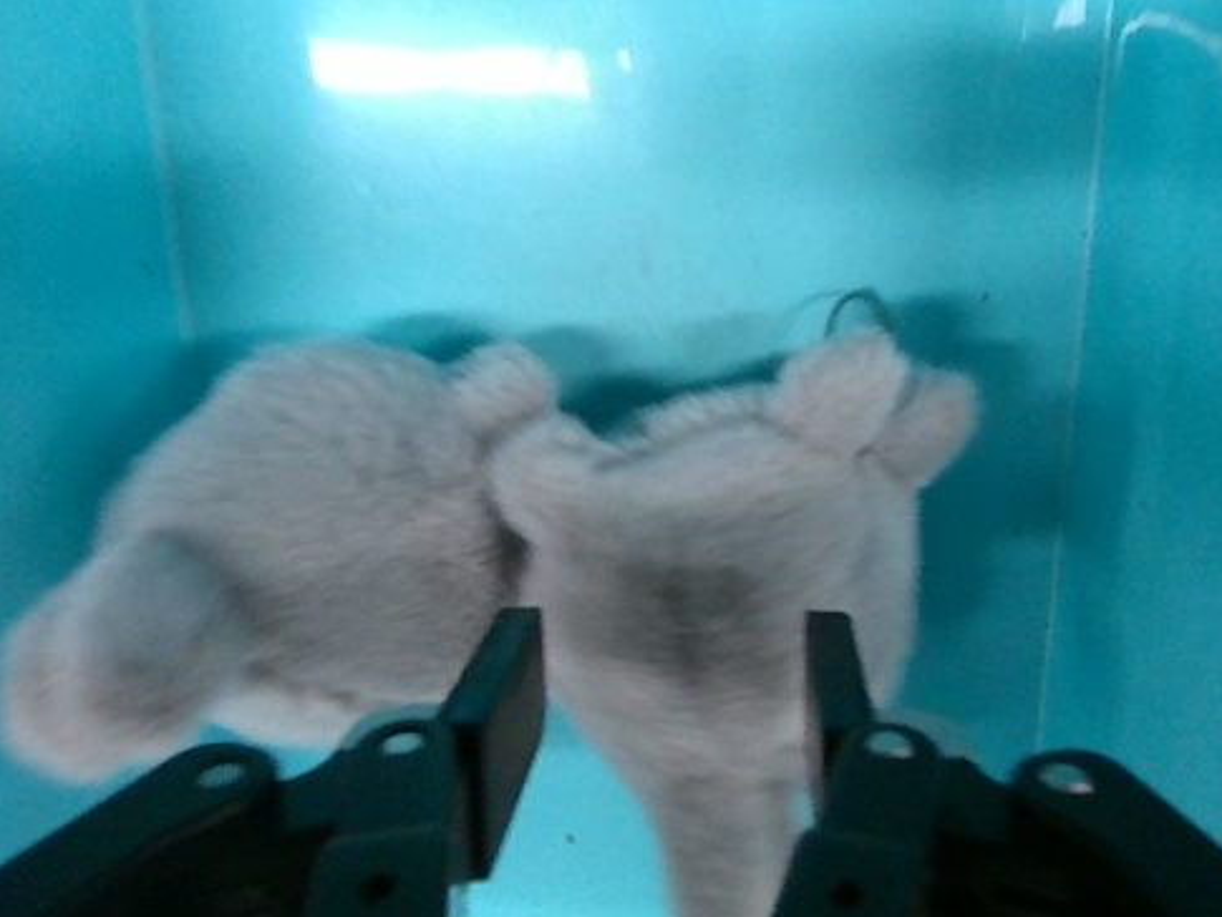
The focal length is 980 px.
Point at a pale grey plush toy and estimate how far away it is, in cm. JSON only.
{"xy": [301, 570], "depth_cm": 18.3}
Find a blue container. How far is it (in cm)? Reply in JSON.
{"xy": [603, 41], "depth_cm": 22.0}
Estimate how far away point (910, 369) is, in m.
0.19
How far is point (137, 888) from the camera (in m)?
0.09
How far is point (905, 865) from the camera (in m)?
0.09
